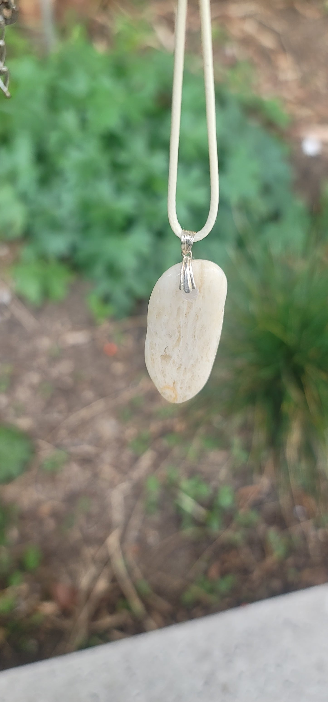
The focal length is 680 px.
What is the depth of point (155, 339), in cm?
19.2
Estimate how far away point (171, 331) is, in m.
0.19
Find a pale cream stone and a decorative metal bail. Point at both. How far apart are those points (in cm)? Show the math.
Pale cream stone: pixel (184, 330), depth ≈ 18.9 cm
Decorative metal bail: pixel (187, 266), depth ≈ 17.7 cm
Offset across the image ≈ 1.6 cm
Depth offset = 18.9 − 17.7 = 1.2 cm
Distance = √(offset across the image² + depth offset²) = √(1.6² + 1.2²) = 2.0 cm
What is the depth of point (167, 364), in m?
0.20
